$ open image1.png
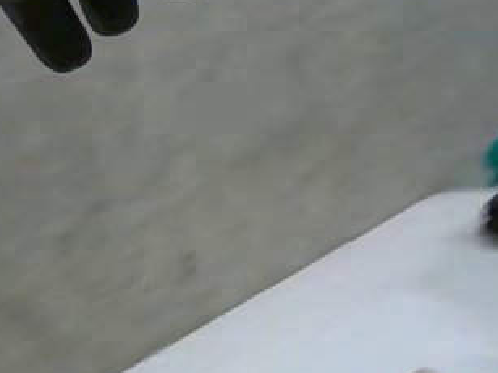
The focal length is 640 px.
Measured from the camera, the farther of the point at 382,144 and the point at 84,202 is the point at 382,144.
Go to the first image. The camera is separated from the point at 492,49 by 41.4 inches.
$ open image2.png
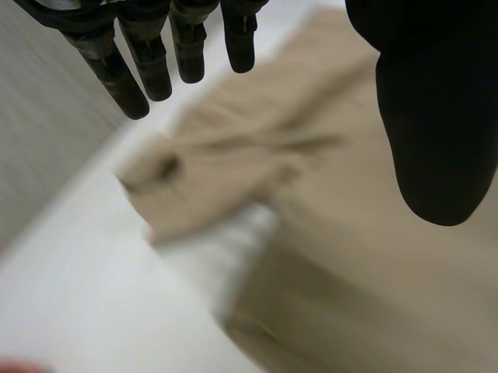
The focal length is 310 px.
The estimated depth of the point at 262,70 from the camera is 20.5 inches.
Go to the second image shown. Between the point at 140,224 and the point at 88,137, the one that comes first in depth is the point at 140,224.
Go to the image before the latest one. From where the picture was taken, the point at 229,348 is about 25.0 inches away.
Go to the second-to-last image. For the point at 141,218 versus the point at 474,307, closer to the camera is the point at 474,307.
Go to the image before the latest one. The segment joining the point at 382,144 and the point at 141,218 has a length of 15.0 inches.
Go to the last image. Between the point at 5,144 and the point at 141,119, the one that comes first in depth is the point at 5,144.
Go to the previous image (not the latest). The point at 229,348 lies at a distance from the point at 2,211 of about 9.8 inches.
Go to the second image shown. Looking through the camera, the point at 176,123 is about 22.4 inches away.
